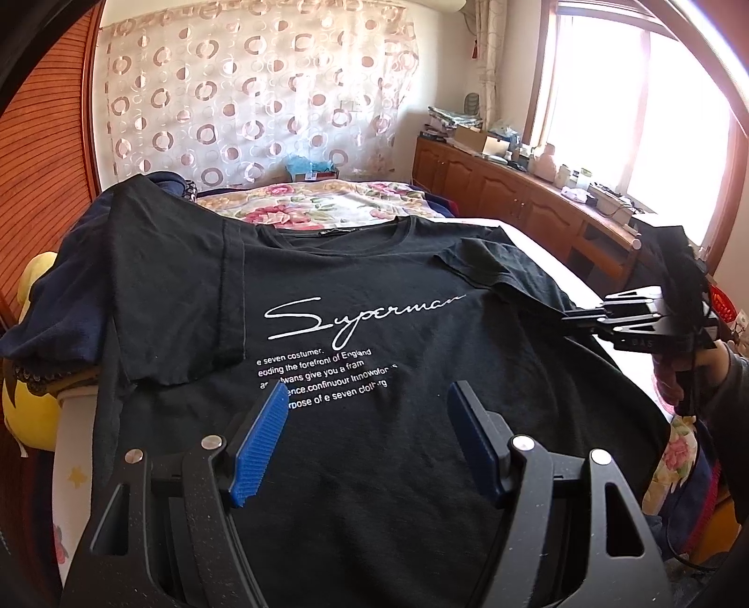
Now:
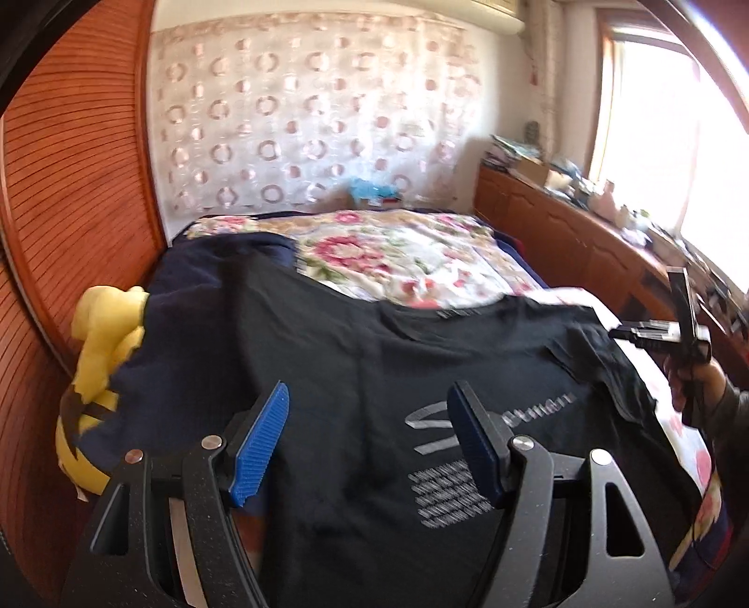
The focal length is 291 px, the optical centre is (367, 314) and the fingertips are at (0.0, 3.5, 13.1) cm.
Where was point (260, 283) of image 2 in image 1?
[138, 194]
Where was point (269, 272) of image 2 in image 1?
[149, 188]
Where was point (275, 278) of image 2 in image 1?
[154, 194]
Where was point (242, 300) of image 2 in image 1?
[119, 209]
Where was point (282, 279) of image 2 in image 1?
[162, 196]
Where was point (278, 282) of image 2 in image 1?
[157, 198]
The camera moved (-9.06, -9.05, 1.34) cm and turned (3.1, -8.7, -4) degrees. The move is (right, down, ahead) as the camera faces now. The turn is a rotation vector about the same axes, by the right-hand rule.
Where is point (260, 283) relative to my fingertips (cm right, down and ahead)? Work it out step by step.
In image 1: (138, 194)
Lens distortion: too large to triangulate
Depth by eye ~ 21.0 cm
Right of the camera ~ -8.2 cm
Down from the camera ~ -2.4 cm
Offset = (right, down, depth) - fingertips = (-8.2, -2.4, 21.0) - (0.0, 3.5, 13.1) = (-8.2, -5.9, 7.9) cm
If I closed now, would that point be between the fingertips? no
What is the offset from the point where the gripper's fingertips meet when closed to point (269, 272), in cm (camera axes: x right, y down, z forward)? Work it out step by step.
In image 1: (149, 188)
Lens distortion: too large to triangulate
Depth by eye ~ 22.4 cm
Right of the camera ~ -7.9 cm
Down from the camera ~ -3.4 cm
Offset = (right, down, depth) - fingertips = (-7.9, -3.4, 22.4) - (0.0, 3.5, 13.1) = (-7.9, -6.9, 9.3) cm
If I closed now, would that point be between the fingertips? no
